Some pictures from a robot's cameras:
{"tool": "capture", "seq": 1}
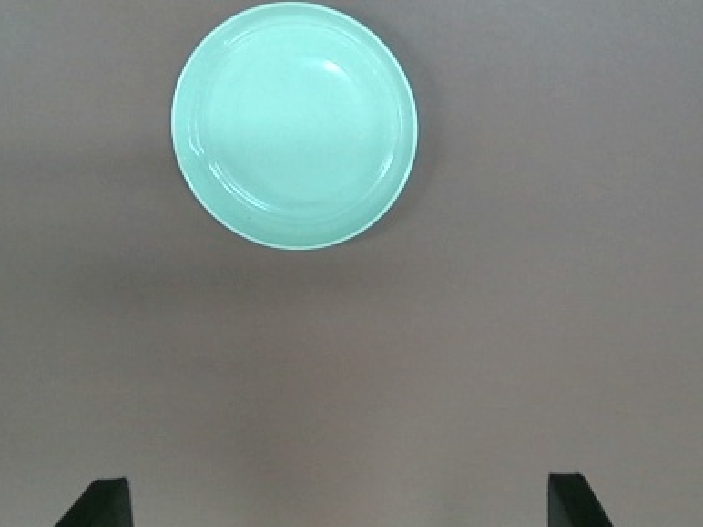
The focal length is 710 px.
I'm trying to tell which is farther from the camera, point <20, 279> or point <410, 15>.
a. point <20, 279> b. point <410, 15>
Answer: a
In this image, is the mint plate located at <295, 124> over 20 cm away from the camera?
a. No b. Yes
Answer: b
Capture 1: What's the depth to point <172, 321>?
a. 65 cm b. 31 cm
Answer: a
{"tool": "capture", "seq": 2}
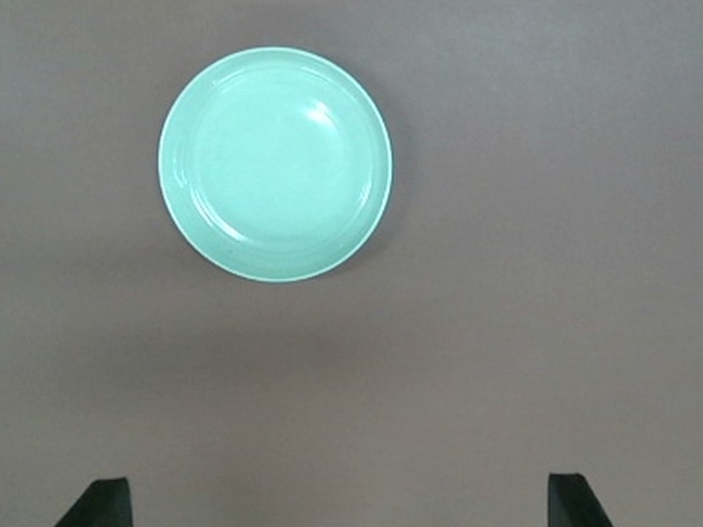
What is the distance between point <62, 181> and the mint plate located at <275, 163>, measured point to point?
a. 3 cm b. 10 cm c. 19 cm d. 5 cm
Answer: c
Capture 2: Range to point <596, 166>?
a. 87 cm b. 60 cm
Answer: b
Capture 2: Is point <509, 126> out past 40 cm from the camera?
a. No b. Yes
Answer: b
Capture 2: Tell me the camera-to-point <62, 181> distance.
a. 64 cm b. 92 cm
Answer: a
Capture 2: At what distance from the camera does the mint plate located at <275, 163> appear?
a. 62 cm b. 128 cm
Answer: a
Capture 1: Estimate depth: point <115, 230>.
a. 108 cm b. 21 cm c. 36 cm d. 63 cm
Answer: d
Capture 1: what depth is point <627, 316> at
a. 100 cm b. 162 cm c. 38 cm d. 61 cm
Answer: d
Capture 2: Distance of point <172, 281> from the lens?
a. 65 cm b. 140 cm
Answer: a
